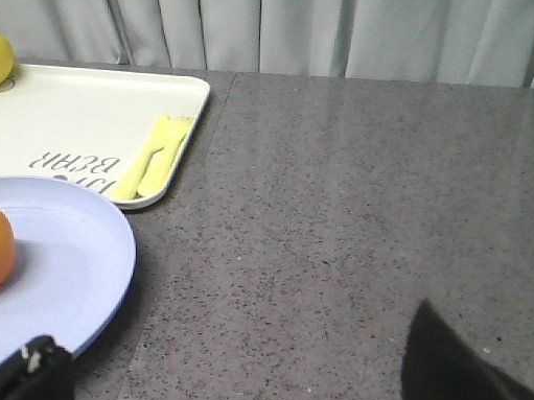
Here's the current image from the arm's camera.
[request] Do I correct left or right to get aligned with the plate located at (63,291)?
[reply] left
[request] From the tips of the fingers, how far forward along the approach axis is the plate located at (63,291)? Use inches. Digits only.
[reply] 9.3
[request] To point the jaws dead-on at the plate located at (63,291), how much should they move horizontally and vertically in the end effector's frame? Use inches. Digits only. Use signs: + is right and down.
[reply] [-4.8, 4.1]
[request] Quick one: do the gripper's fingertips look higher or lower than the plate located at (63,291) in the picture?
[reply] lower
